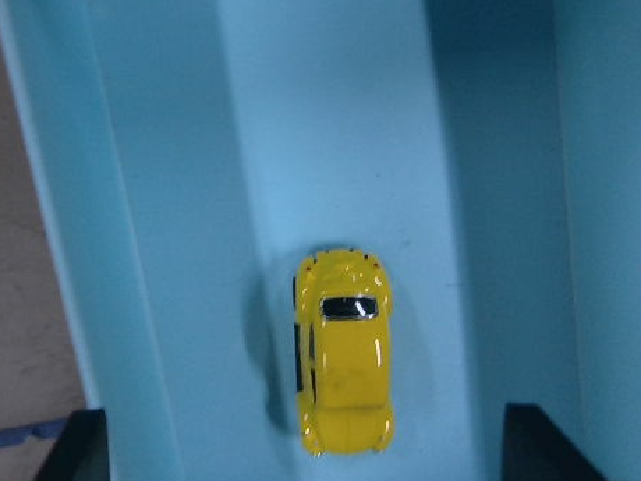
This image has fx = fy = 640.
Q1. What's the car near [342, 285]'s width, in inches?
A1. 1.7

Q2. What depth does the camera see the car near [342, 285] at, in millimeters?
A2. 298

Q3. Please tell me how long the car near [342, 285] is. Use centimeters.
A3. 9.5

